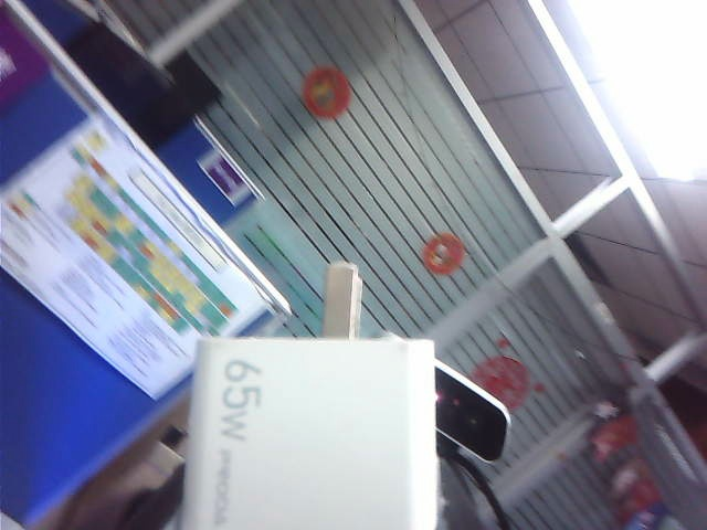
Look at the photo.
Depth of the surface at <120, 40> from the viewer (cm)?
Approx. 84.9 centimetres
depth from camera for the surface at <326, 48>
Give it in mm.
Approx. 1758 millimetres
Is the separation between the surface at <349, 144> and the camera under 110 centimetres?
No
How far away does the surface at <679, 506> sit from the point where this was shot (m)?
Approx. 2.366 metres
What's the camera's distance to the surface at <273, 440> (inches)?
Approx. 3.2 inches
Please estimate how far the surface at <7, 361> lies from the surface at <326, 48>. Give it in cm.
Approx. 148.2 centimetres
